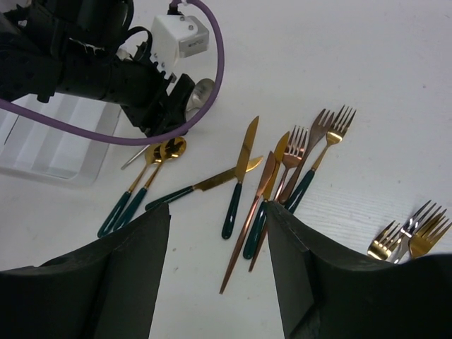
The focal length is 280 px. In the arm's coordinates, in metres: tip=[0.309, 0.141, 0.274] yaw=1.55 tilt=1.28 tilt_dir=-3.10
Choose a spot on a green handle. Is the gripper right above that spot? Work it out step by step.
Green handle: pixel (228, 226)
Going straight down, the gripper lands at: (263, 256)
Gap right in the picture ≈ -0.046 m
Gap up in the picture ≈ 0.041 m
Picture right, in the arm's axes = (cos(yaw), sin(yaw)) = (cos(1.55), sin(1.55)) = (0.021, 1.000)
Picture up, in the arm's axes = (-sin(yaw), cos(yaw)) = (-1.000, 0.021)
Move = gap right · picture right + gap up · picture up = -0.046 · (0.021, 1.000) + 0.041 · (-1.000, 0.021) = (-0.042, -0.045) m
Target = tip + move = (0.309, 0.141) + (-0.042, -0.045) = (0.267, 0.096) m
Distance to move = √((-0.042)² + (-0.045)²) = 0.062 m
Lined up (within 0.02 m)? 0.062 ≥ 0.02, so no
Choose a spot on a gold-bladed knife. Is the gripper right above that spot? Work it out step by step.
Gold-bladed knife: pixel (241, 169)
Going straight down, the gripper lands at: (263, 256)
Gap right in the picture ≈ -0.026 m
Gap up in the picture ≈ 0.126 m
Picture right, in the arm's axes = (cos(yaw), sin(yaw)) = (cos(1.55), sin(1.55)) = (0.021, 1.000)
Picture up, in the arm's axes = (-sin(yaw), cos(yaw)) = (-1.000, 0.021)
Move = gap right · picture right + gap up · picture up = -0.026 · (0.021, 1.000) + 0.126 · (-1.000, 0.021) = (-0.127, -0.023) m
Target = tip + move = (0.309, 0.141) + (-0.127, -0.023) = (0.182, 0.118) m
Distance to move = √((-0.127)² + (-0.023)²) = 0.129 m
Lined up (within 0.02 m)? 0.129 ≥ 0.02, so no
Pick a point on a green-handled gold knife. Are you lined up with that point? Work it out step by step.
Green-handled gold knife: pixel (227, 176)
Going straight down, the gripper lands at: (263, 256)
Gap right in the picture ≈ -0.047 m
Gap up in the picture ≈ 0.117 m
Picture right, in the arm's axes = (cos(yaw), sin(yaw)) = (cos(1.55), sin(1.55)) = (0.021, 1.000)
Picture up, in the arm's axes = (-sin(yaw), cos(yaw)) = (-1.000, 0.021)
Move = gap right · picture right + gap up · picture up = -0.047 · (0.021, 1.000) + 0.117 · (-1.000, 0.021) = (-0.118, -0.045) m
Target = tip + move = (0.309, 0.141) + (-0.118, -0.045) = (0.191, 0.096) m
Distance to move = √((-0.118)² + (-0.045)²) = 0.126 m
Lined up (within 0.02 m)? 0.126 ≥ 0.02, so no
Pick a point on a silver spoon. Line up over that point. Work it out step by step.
Silver spoon: pixel (203, 88)
Going straight down, the gripper lands at: (263, 256)
Gap right in the picture ≈ -0.079 m
Gap up in the picture ≈ 0.263 m
Picture right, in the arm's axes = (cos(yaw), sin(yaw)) = (cos(1.55), sin(1.55)) = (0.021, 1.000)
Picture up, in the arm's axes = (-sin(yaw), cos(yaw)) = (-1.000, 0.021)
Move = gap right · picture right + gap up · picture up = -0.079 · (0.021, 1.000) + 0.263 · (-1.000, 0.021) = (-0.265, -0.073) m
Target = tip + move = (0.309, 0.141) + (-0.265, -0.073) = (0.044, 0.068) m
Distance to move = √((-0.265)² + (-0.073)²) = 0.275 m
Lined up to begin with (within 0.02 m)? 0.275 ≥ 0.02, so no
